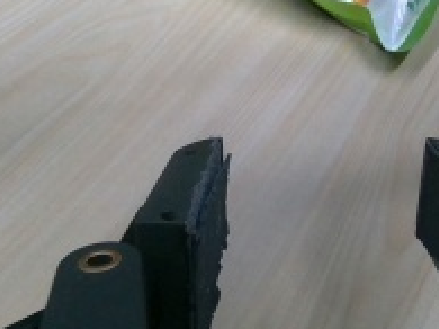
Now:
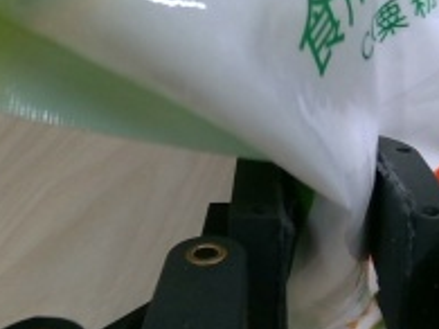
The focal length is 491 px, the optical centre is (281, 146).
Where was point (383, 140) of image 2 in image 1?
out of view
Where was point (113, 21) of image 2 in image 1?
out of view
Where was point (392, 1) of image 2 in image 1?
out of view
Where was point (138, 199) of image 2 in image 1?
out of view
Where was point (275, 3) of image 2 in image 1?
out of view
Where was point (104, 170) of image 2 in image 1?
out of view
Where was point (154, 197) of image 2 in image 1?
out of view
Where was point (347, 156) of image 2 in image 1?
out of view
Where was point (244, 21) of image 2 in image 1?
out of view
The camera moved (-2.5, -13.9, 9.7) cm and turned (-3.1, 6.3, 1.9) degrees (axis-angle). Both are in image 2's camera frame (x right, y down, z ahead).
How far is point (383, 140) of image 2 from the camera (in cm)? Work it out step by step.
Same point in image 1: out of view, so can't triangulate
Depth by eye ≈ 9.6 cm
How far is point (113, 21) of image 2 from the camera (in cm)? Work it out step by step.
Same point in image 1: out of view, so can't triangulate
Depth by eye ≈ 5.7 cm
